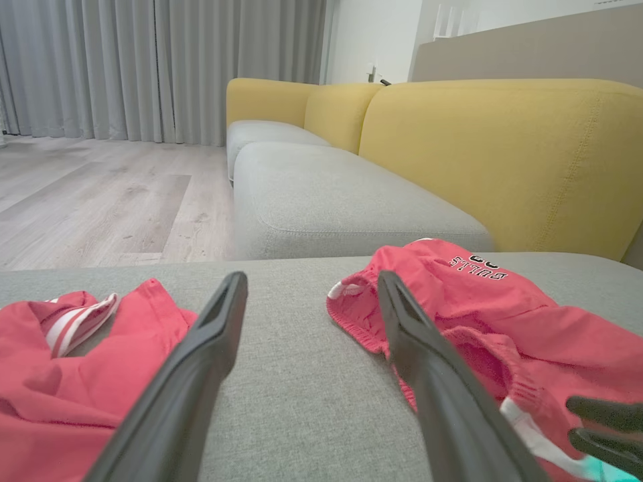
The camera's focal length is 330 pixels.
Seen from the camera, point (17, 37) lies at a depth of 2.52 metres.
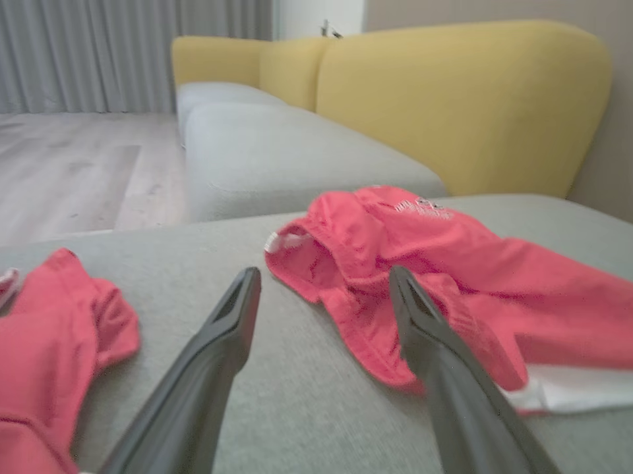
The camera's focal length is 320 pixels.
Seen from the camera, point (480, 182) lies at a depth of 0.73 metres.
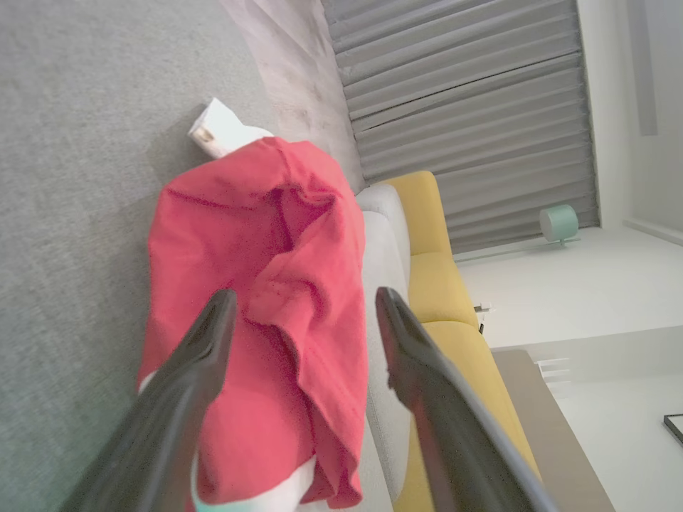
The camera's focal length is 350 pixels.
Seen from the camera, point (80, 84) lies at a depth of 0.14 metres.
